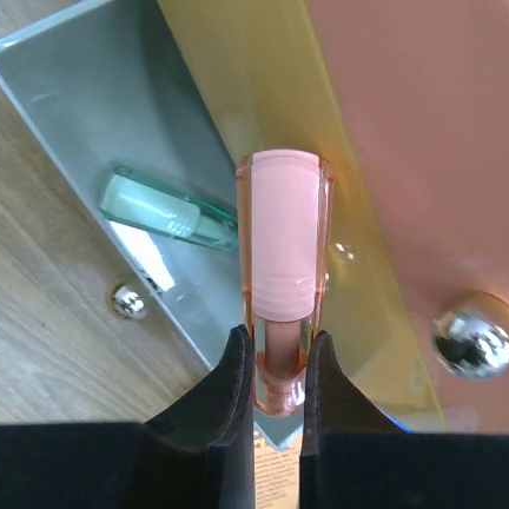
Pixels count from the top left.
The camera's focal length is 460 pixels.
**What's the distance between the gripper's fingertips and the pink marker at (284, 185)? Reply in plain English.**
That's about 52 mm.

